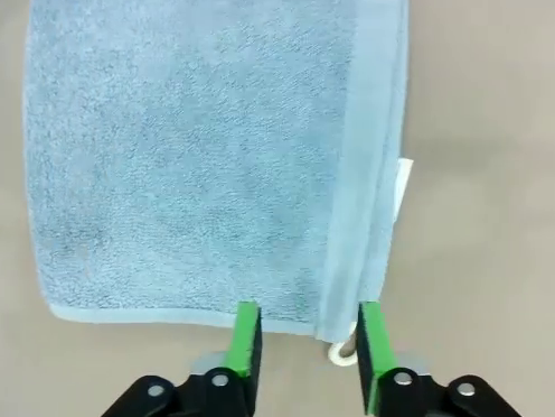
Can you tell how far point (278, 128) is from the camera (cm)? Around 17.3 centimeters
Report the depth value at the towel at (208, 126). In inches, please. Around 6.8 inches
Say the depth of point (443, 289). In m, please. Around 0.191 meters
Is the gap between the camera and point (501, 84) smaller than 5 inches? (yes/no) No
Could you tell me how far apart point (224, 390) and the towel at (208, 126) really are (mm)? Around 114 millimeters
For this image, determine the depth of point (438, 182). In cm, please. Around 17.7 centimeters
